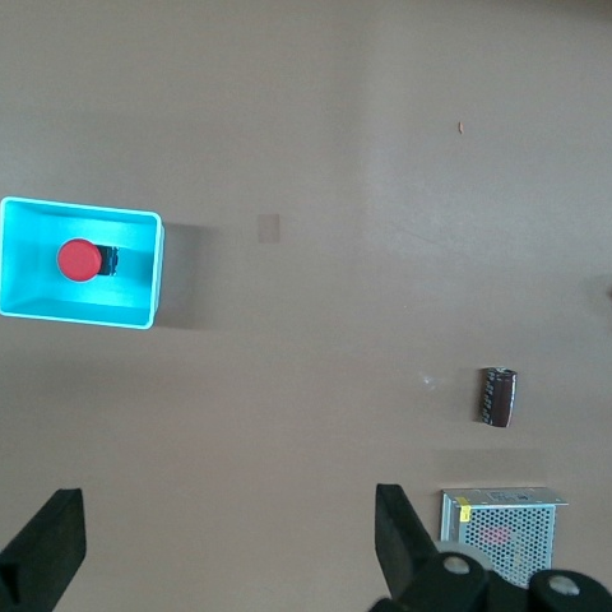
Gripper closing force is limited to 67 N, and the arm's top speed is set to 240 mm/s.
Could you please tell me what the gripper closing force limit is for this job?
The gripper closing force is limited to 67 N.
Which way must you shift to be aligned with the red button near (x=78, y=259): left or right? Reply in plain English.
Compared with the jaws, the red button near (x=78, y=259) is off to the left.
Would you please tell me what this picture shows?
A gripper's dark fingers are seen over a plain greyish floor with a few objects on it, including a bright blue open bin and some electronic parts.
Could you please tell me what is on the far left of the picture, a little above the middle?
It is an open light blue plastic bin with a red, round-topped button inside.
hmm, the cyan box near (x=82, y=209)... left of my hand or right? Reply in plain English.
With respect to the fingers, the cyan box near (x=82, y=209) is located on the left.
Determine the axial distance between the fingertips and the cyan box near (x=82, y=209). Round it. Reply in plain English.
Measured along the approach axis, the fingertips are short of the cyan box near (x=82, y=209) by 12 inches.
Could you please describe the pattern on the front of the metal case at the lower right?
A grid of small holes
